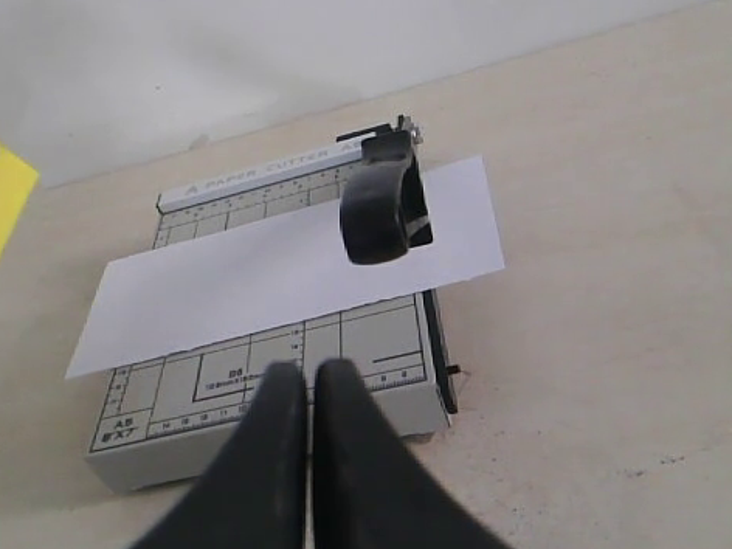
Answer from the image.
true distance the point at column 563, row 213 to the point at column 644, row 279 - 0.073 m.
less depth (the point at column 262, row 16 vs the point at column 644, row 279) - The point at column 644, row 279.
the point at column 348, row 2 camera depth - 0.592 m.
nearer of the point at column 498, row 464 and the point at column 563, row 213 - The point at column 498, row 464.
